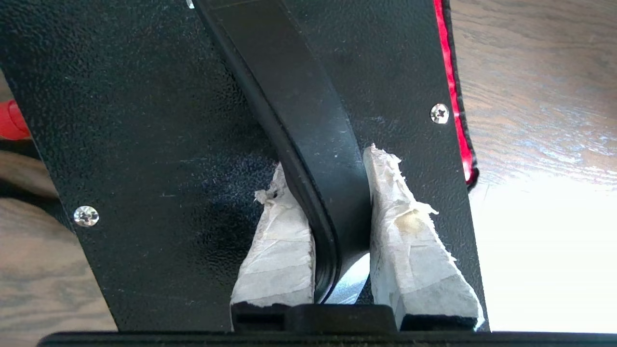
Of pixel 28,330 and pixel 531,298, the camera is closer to pixel 28,330.
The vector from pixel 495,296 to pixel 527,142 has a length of 24 cm.
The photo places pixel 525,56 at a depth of 44 cm.
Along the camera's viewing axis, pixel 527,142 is 46 cm out.
